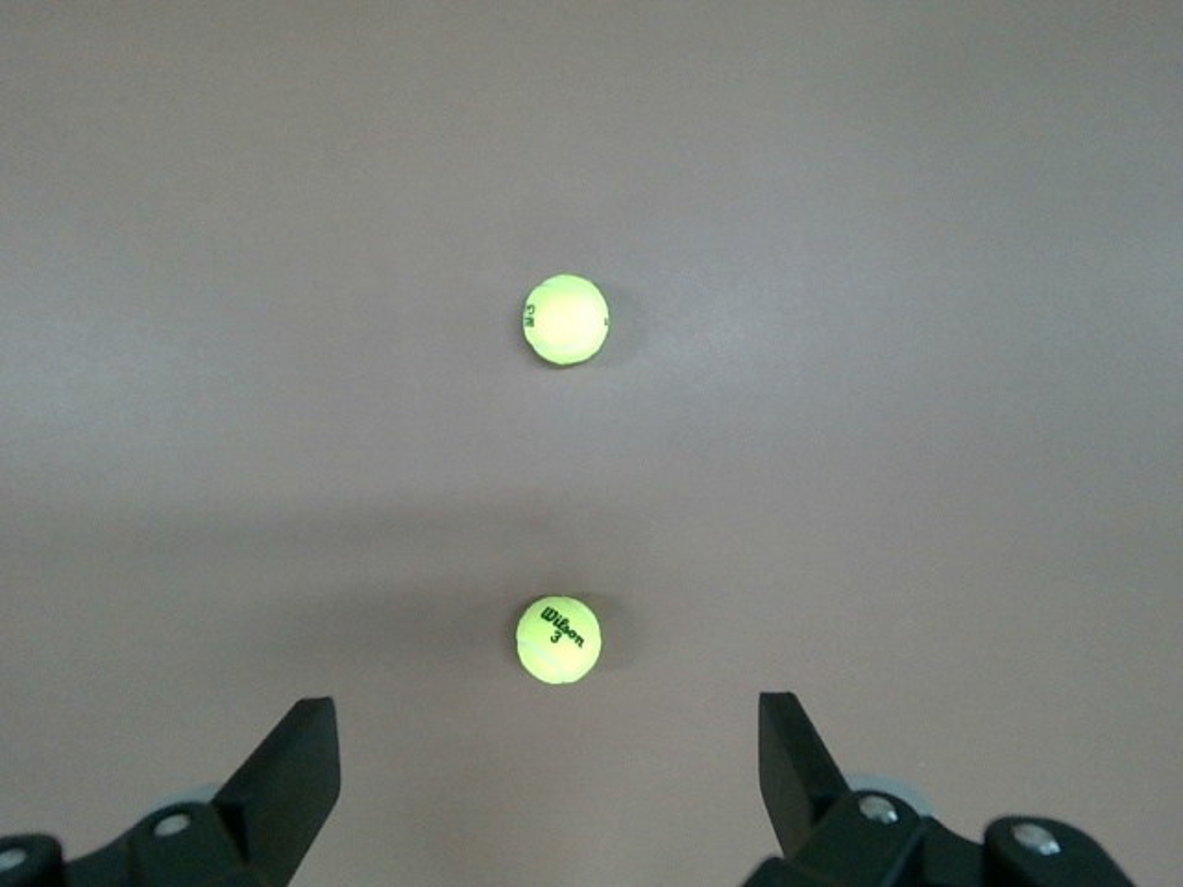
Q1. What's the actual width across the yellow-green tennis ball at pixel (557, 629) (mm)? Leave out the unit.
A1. 63

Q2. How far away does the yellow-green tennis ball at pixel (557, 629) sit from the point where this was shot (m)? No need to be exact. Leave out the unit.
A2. 0.55

